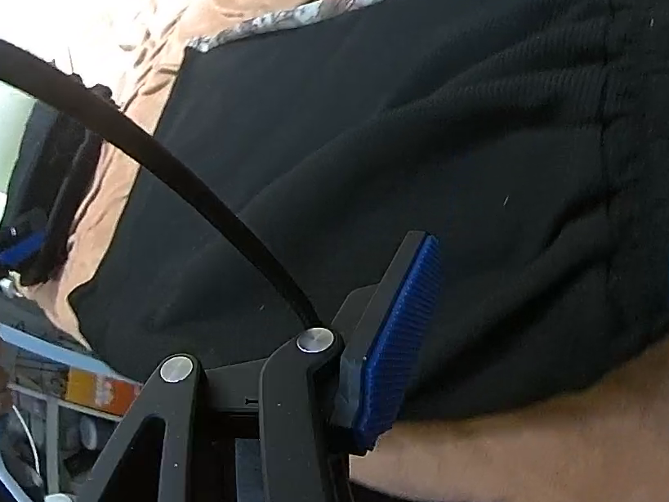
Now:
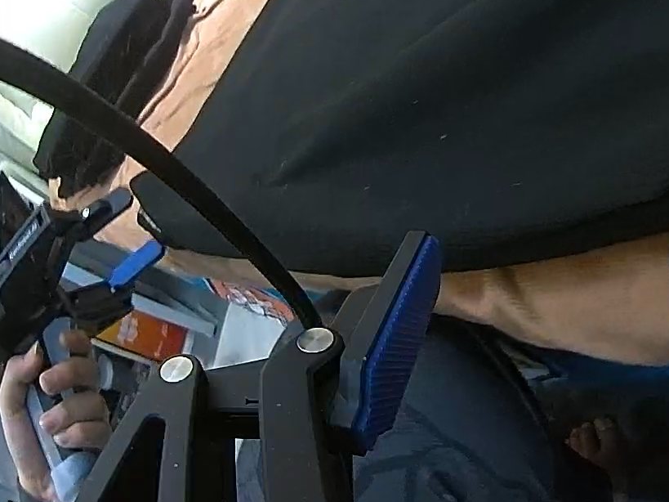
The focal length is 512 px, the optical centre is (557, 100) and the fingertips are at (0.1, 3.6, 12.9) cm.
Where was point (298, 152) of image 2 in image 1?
[173, 301]
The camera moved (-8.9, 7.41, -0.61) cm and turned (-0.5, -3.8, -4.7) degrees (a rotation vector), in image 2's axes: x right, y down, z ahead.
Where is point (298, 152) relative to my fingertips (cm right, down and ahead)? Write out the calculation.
Same point in image 1: (173, 301)
Lens distortion: too large to triangulate
Depth ~ 24.6 cm
Right of the camera ~ -13.7 cm
Down from the camera ~ 2.8 cm
From the fingertips = (right, down, depth) - fingertips = (-13.7, 2.8, 24.6) - (0.1, 3.6, 12.9) = (-13.8, -0.8, 11.7) cm
Between the fingers? no
